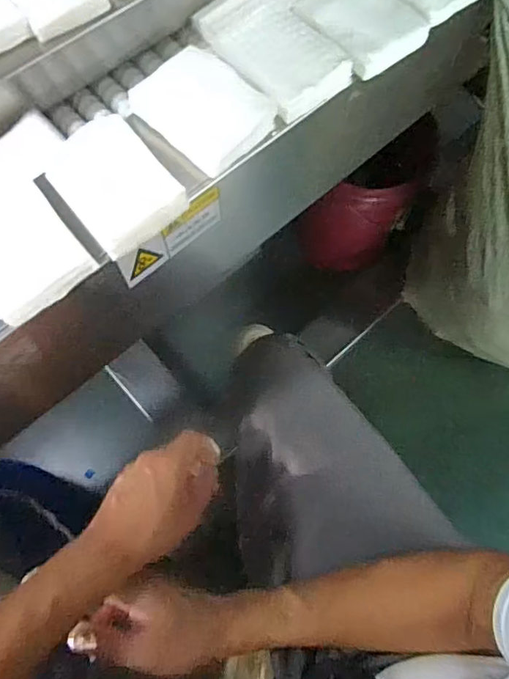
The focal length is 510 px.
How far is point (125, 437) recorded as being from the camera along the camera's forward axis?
44.81 inches

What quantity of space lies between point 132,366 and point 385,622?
2.662 feet

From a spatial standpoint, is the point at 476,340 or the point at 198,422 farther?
the point at 198,422

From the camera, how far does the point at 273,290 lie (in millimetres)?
1251

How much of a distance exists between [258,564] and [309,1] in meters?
0.559

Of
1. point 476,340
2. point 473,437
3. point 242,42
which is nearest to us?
point 242,42

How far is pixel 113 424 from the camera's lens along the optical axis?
112.5cm

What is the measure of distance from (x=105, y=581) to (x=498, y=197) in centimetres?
69.5

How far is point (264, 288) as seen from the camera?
124.3 cm

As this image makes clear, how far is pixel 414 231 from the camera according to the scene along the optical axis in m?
1.174

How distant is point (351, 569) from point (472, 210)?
23.61 inches

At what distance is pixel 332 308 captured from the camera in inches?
50.40

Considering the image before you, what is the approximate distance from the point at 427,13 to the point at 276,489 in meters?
0.484

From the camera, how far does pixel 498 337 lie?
1.020m

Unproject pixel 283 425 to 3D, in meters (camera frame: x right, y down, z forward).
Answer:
(0.033, 0.098, 0.577)

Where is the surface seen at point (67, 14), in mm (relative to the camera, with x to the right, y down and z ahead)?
(-165, -285, 465)

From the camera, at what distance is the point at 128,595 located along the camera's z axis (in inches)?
16.45

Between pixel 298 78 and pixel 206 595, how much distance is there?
43.6 cm

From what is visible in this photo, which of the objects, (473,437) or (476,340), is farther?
(473,437)

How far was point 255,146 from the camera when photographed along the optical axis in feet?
1.400

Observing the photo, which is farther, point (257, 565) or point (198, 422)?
point (198, 422)

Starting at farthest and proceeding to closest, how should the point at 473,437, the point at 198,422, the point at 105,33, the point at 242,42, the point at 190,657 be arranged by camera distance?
1. the point at 473,437
2. the point at 198,422
3. the point at 105,33
4. the point at 242,42
5. the point at 190,657

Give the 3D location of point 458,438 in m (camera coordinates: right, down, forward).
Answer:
(0.563, 0.275, 1.398)
